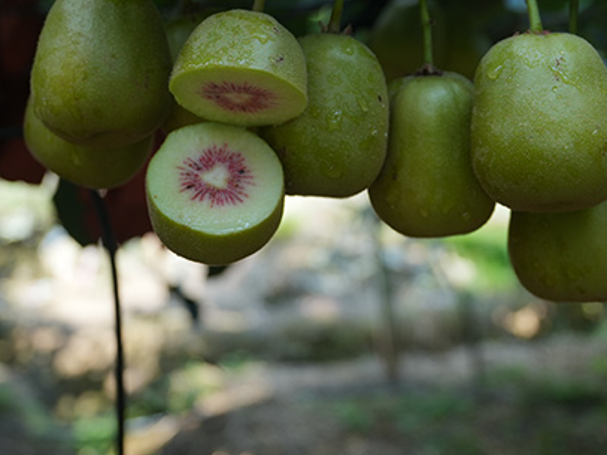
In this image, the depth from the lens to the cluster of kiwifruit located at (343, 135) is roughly 38.5 centimeters.
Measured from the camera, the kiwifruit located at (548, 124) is 37.6 centimeters away.
